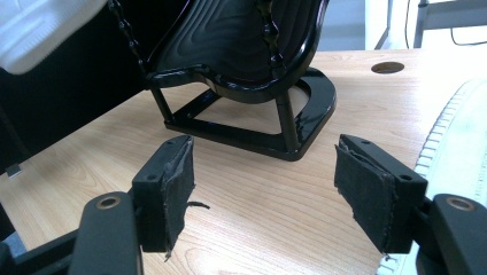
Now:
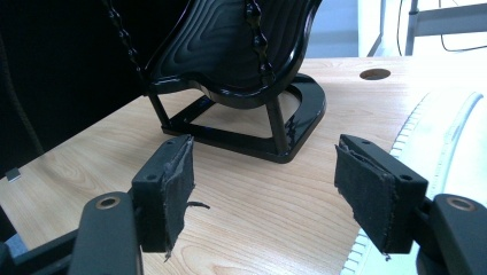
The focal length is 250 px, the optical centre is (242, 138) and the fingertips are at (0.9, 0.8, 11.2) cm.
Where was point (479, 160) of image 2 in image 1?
out of view
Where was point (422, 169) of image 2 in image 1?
[460, 172]
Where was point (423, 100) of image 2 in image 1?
[456, 93]
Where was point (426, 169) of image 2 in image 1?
[467, 172]
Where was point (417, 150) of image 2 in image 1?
[454, 150]
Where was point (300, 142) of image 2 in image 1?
[310, 139]
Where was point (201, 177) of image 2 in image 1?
[206, 175]
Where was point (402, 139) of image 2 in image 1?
[435, 137]
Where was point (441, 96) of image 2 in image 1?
[477, 89]
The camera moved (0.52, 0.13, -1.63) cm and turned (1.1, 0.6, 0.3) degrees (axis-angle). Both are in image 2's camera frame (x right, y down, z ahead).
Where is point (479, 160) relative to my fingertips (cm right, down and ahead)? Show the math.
Match in image 1: out of view, so can't triangulate
Depth by eye: about 13.0 cm
Right of the camera: about 12.5 cm
Down from the camera: about 1.2 cm
Offset = (right, down, depth) - fingertips = (12.5, 1.2, 13.0) - (0.9, 0.8, 11.2) = (11.6, 0.4, 1.8) cm
Between the fingers? no
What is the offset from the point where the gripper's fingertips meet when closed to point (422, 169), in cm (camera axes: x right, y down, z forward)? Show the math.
Match in image 1: (460, 172)
Lens distortion: small
Without the rotation = (460, 172) rotated by (-1.1, -0.6, -0.3) degrees = (456, 175)
Disparity in x = 456 - 422 = 34 px
Pixels from centre = 456 - 242 = 214 px
Depth = (focal length * move right - pixels from centre * move ahead) / disparity = (250 * 0.52 - 214 * (-1.63)) / 34 = (130 - (-348.82)) / 34 = 478.82 / 34 = 14.1 cm
Right of the camera: about 10.3 cm
Down from the camera: about 1.8 cm
Offset = (right, down, depth) - fingertips = (10.3, 1.8, 14.1) - (0.9, 0.8, 11.2) = (9.4, 1.0, 2.9) cm
Between the fingers? no
